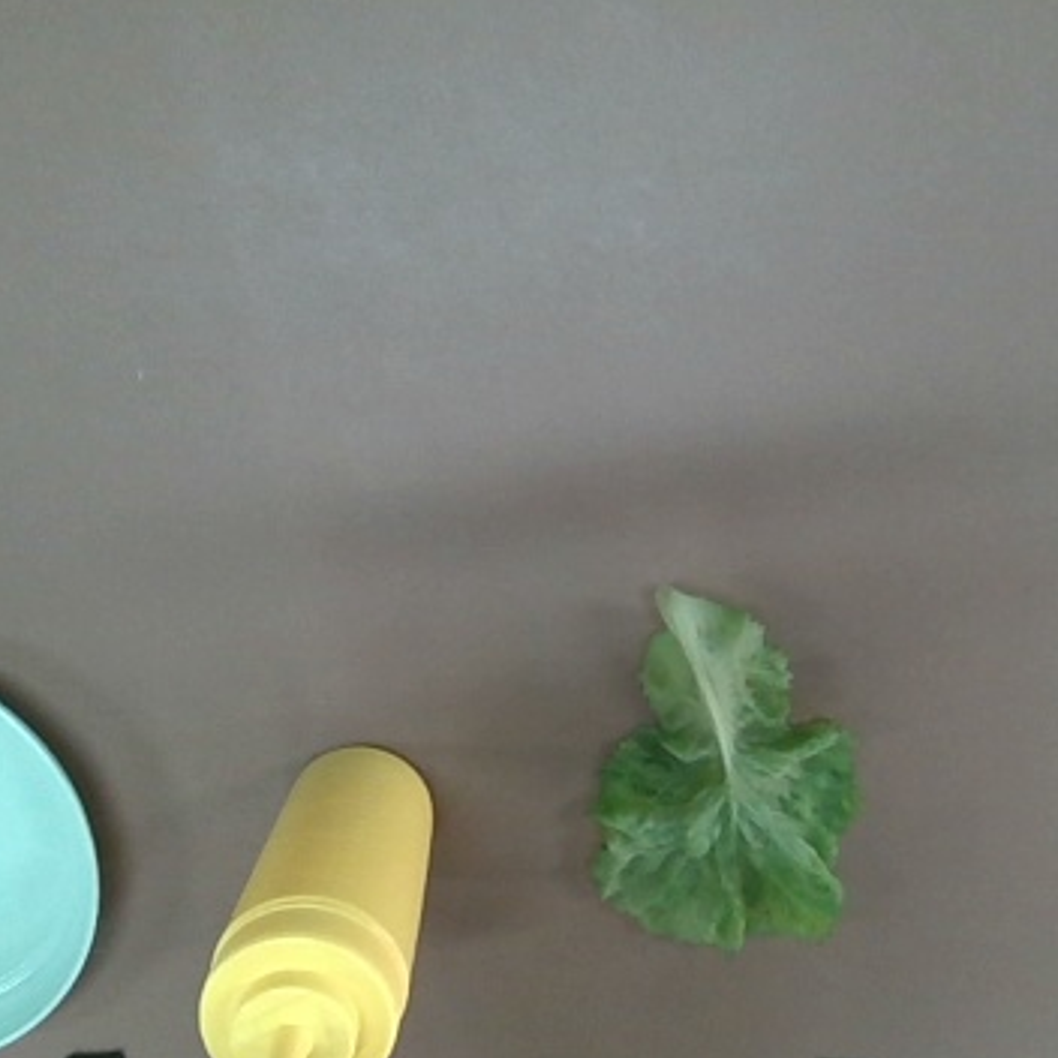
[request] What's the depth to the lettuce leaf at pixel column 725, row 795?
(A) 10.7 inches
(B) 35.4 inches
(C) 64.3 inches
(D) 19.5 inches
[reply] D
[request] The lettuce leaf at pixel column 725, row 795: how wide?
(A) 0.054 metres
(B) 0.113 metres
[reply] B
